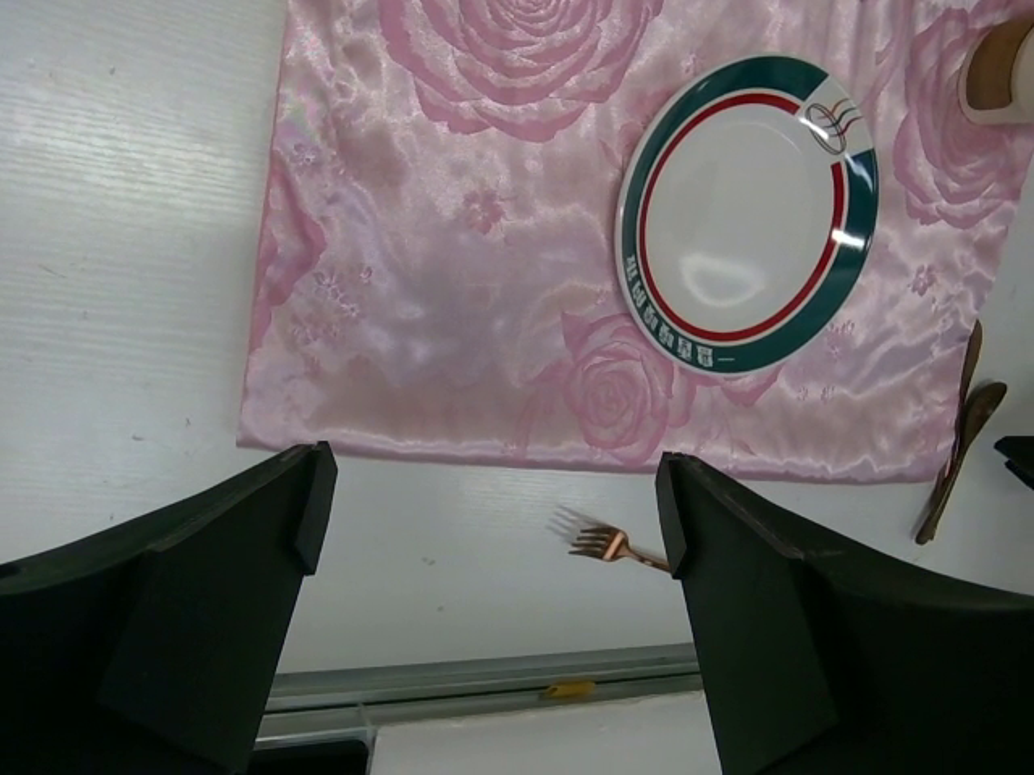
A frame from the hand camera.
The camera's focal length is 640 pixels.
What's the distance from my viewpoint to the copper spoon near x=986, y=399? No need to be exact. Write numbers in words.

Fifty-five centimetres

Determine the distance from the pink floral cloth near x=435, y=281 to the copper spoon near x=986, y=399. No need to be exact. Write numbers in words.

Fifty centimetres

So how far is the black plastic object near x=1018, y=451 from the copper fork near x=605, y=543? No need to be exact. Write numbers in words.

Thirty-five centimetres

